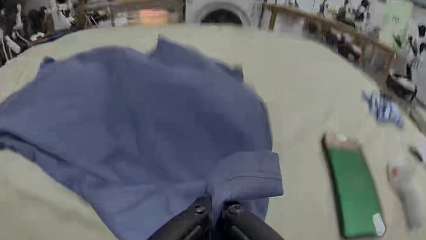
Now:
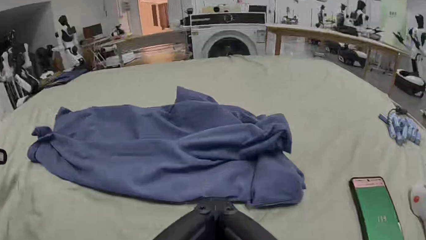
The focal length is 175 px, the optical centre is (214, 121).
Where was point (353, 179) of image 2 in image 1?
[326, 138]
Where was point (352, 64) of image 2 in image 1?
[346, 55]
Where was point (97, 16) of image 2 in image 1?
out of view
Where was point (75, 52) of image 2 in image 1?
[67, 14]
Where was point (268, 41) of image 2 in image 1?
[263, 18]
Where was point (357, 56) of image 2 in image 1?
[352, 50]
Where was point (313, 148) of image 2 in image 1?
[286, 105]
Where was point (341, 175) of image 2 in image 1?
[313, 133]
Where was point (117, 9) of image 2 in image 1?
out of view
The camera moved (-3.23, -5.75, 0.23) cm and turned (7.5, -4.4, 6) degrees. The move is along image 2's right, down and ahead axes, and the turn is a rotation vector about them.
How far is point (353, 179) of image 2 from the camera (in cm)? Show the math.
In image 1: (326, 138)
Lens distortion: too large to triangulate
Depth ≈ 21.8 cm
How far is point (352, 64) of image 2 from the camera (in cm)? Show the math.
In image 1: (346, 55)
Lens distortion: too large to triangulate
Depth ≈ 302.0 cm
